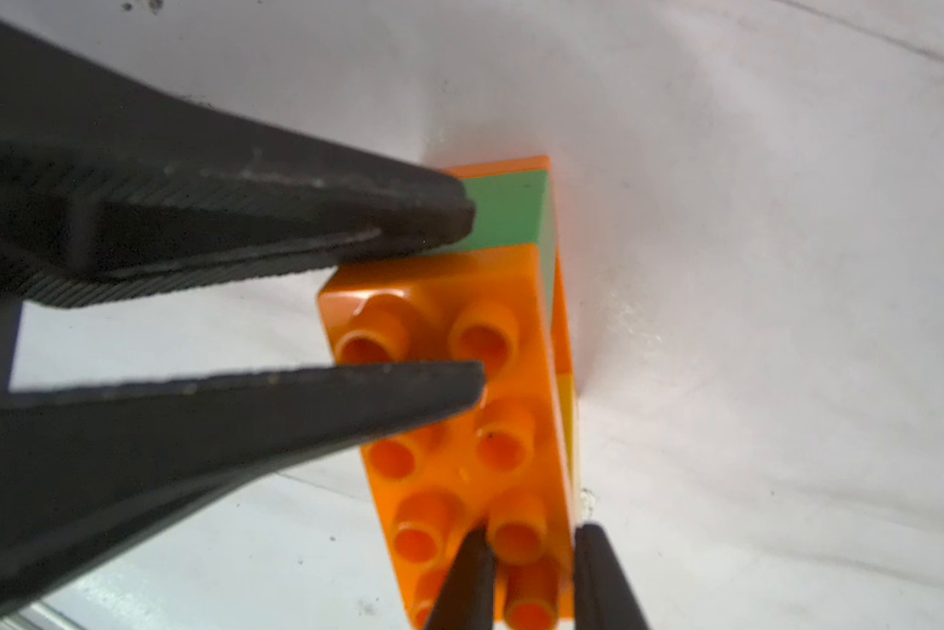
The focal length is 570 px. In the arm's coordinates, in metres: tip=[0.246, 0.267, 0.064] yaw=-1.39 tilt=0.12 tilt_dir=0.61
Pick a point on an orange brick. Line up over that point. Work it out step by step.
Orange brick: pixel (514, 435)
Going straight down, the gripper lands at: (536, 569)
Offset right in the image ≈ -0.003 m
Offset up in the image ≈ 0.028 m
Image right, in the arm's axes = (cos(yaw), sin(yaw)) = (cos(-1.39), sin(-1.39)) = (0.180, -0.984)
Image up, in the arm's axes = (-sin(yaw), cos(yaw)) = (0.984, 0.180)
Move = offset right × image right + offset up × image up = -0.003 × (0.180, -0.984) + 0.028 × (0.984, 0.180) = (0.027, 0.008) m
Target = tip + move = (0.246, 0.267) + (0.027, 0.008) = (0.273, 0.275) m
Length of the move = √(0.027² + 0.008²) = 0.028 m
Lined up before moving (within 0.02 m)? 0.028 ≥ 0.02, so no
